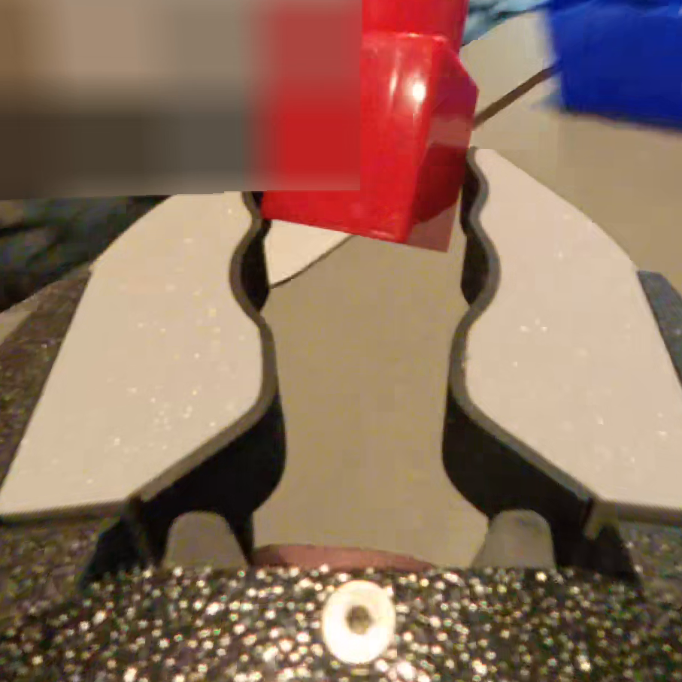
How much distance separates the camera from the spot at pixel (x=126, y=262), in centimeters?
Around 9.6 centimetres

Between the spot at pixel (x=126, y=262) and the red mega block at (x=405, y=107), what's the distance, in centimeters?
Around 5.3 centimetres

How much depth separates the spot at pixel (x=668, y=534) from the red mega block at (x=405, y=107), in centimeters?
Around 3.6 centimetres

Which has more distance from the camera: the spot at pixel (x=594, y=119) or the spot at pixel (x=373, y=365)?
The spot at pixel (x=594, y=119)

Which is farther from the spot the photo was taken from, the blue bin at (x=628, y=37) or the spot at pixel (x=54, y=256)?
The spot at pixel (x=54, y=256)

